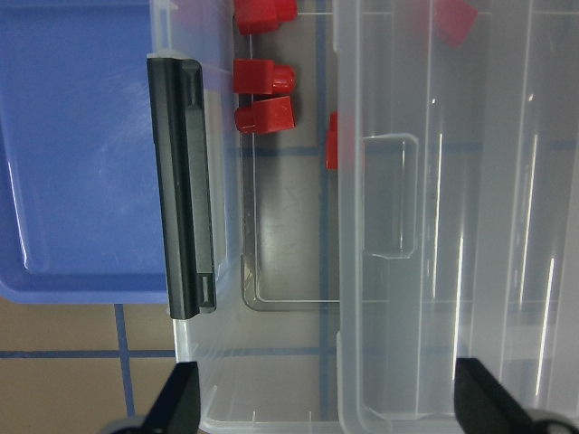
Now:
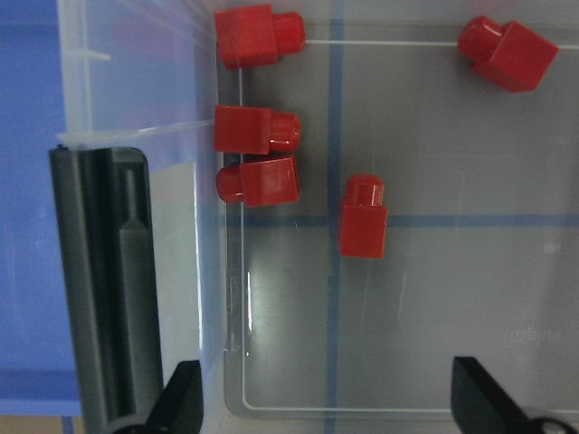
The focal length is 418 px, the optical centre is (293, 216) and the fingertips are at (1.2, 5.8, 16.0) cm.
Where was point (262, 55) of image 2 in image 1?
[266, 22]
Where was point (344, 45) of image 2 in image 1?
[326, 16]
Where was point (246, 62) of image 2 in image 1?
[254, 29]
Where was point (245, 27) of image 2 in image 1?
[255, 1]
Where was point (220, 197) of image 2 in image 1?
[237, 129]
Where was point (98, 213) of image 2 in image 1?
[177, 96]
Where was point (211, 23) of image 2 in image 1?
[229, 0]
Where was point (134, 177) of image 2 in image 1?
[194, 79]
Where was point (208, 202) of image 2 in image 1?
[229, 132]
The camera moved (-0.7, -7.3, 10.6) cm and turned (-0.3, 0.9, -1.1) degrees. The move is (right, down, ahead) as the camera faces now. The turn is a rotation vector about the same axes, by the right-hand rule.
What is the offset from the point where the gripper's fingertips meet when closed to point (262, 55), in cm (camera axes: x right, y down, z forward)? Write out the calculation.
In image 1: (266, 22)
Lens distortion: small
Without the rotation = (266, 22) rotated by (0.3, -0.9, 1.1) degrees = (263, 19)
Shift in y = 19 − 55 = -36 px
Pixels from centre = 19 − 216 = -197 px
Depth = (focal length × move down − pixels from centre × move ahead) ÷ shift = (418 × (-7.3) − (-197) × 10.6) ÷ (-36) = (-3051.4 − (-2088.2)) ÷ (-36) = -963.2 ÷ (-36) = 26.8 cm
Right of the camera = (x − centre x) × depth ÷ focal length = (262 − 293) × 26.8 ÷ 418 = -2.0 cm
Down from the camera = (y − centre y) × depth ÷ focal length = (55 − 216) × 26.8 ÷ 418 = -10.3 cm
From the fingertips = (right, down, depth) − fingertips = (-2.0, -10.3, 26.8) − (1.2, 5.8, 16.0) = (-3.2, -16.1, 10.8) cm
If I closed now, would that point be between the fingertips? no
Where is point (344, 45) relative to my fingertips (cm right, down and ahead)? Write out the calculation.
In image 1: (326, 16)
Lens distortion: small
Without the rotation = (326, 16) rotated by (0.3, -0.9, 1.1) degrees = (323, 14)
Shift in y = 14 − 45 = -31 px
Pixels from centre = 14 − 216 = -202 px
Depth = (focal length × move down − pixels from centre × move ahead) ÷ shift = (418 × (-7.3) − (-202) × 10.6) ÷ (-31) = (-3051.4 − (-2141.2)) ÷ (-31) = -910.2 ÷ (-31) = 29.4 cm
Right of the camera = (x − centre x) × depth ÷ focal length = (344 − 293) × 29.4 ÷ 418 = 3.6 cm
Down from the camera = (y − centre y) × depth ÷ focal length = (45 − 216) × 29.4 ÷ 418 = -12.0 cm
From the fingertips = (right, down, depth) − fingertips = (3.6, -12.0, 29.4) − (1.2, 5.8, 16.0) = (2.4, -17.8, 13.4) cm
If I closed now, would that point be between the fingertips? no
